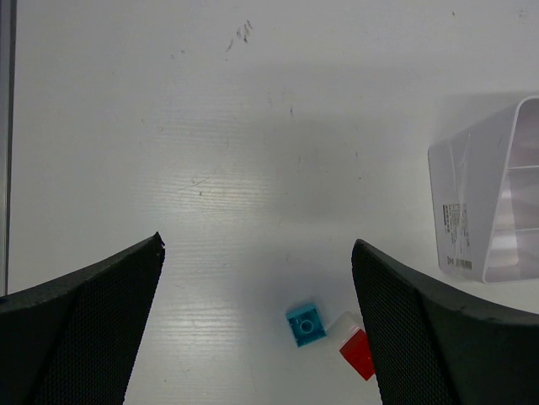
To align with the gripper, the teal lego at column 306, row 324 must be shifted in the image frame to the left.
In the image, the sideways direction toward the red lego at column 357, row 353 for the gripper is right.
